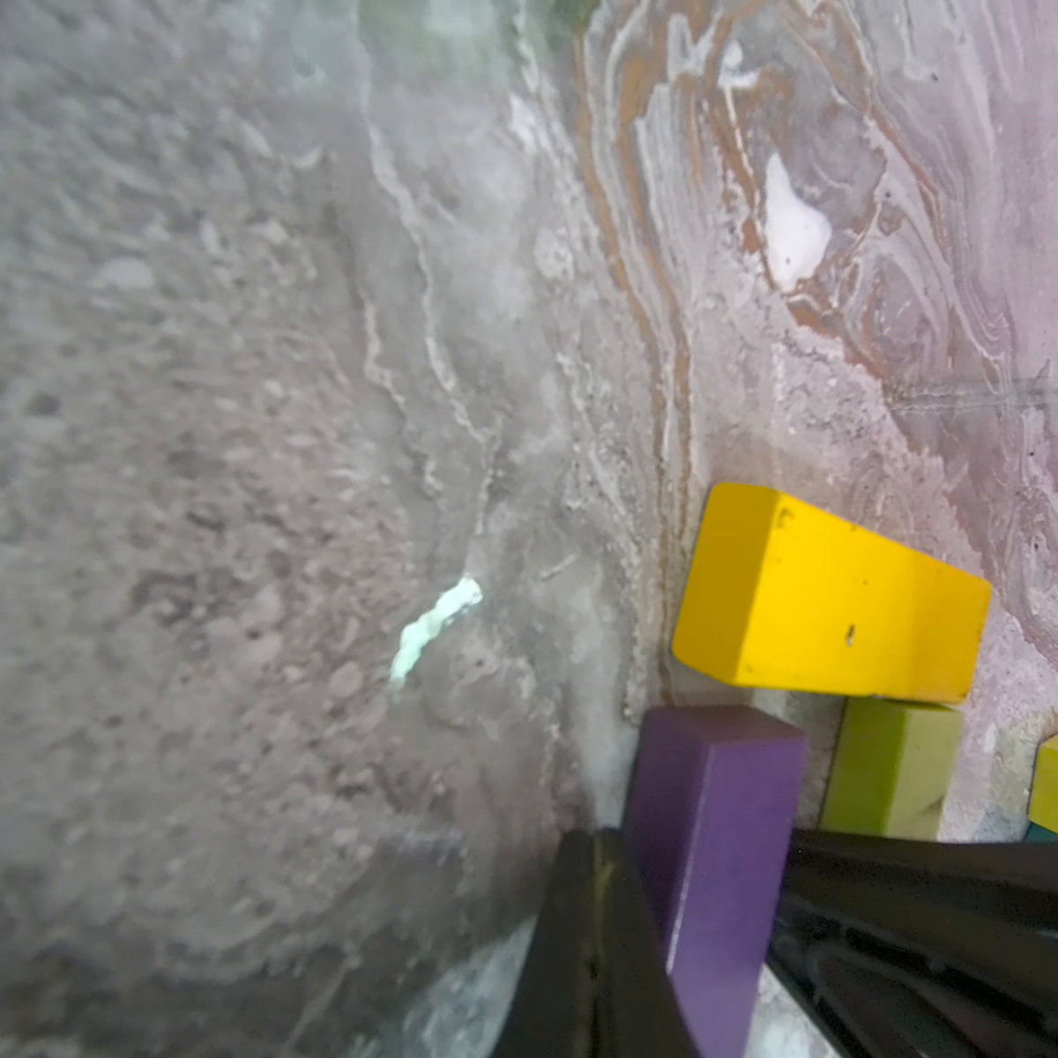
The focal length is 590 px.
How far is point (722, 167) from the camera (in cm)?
9.7
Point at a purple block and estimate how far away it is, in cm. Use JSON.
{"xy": [714, 795], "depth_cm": 9.2}
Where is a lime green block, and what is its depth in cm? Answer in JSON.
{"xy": [896, 751], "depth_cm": 13.0}
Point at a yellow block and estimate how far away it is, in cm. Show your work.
Position in the image: (814, 607)
Edge pixels: (815, 691), (855, 526)
Size in the image = sqrt((855 - 815)^2 + (691 - 526)^2) = 170 px
Physical size: about 2.8 cm
Distance = focal length * physical size / size in the image = 590 * 2.8 / 170 = 9.7 cm
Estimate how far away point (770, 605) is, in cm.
9.5
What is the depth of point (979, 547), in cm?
17.5
